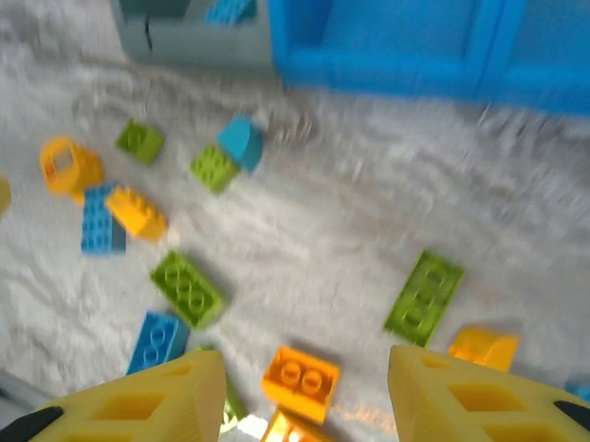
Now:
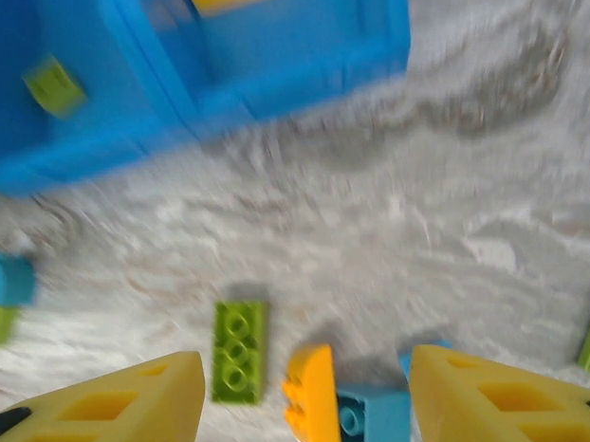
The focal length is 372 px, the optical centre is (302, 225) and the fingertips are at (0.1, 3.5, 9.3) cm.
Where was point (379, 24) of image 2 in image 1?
out of view
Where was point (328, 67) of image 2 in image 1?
out of view
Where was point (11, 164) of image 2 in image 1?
[308, 52]
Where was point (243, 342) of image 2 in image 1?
[433, 295]
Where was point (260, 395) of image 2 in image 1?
[428, 345]
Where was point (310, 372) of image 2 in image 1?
[493, 350]
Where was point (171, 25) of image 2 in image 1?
out of view
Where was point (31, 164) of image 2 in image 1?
[324, 59]
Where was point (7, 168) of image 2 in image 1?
[303, 53]
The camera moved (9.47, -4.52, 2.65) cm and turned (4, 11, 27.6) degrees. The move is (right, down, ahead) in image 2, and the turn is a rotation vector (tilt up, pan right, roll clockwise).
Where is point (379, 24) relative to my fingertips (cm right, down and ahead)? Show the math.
Same point in image 1: out of view, so can't triangulate
Depth by eye ≈ 23.6 cm
Right of the camera ≈ 5.0 cm
Down from the camera ≈ -12.9 cm
From the fingertips = (right, down, depth) - fingertips = (5.0, -12.9, 23.6) - (0.1, 3.5, 9.3) = (4.9, -16.4, 14.3) cm
Between the fingers? no
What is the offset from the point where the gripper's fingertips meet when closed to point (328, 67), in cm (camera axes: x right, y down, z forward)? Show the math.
Same point in image 1: out of view, so can't triangulate
Depth by eye ≈ 23.1 cm
Right of the camera = (x - centre x) × depth / focal length = (328 - 302) × 23.1 / 372 = 1.6 cm
Down from the camera = (y - centre y) × depth / focal length = (67 - 225) × 23.1 / 372 = -9.8 cm
From the fingertips = (right, down, depth) - fingertips = (1.6, -9.8, 23.1) - (0.1, 3.5, 9.3) = (1.5, -13.3, 13.8) cm
Between the fingers? no
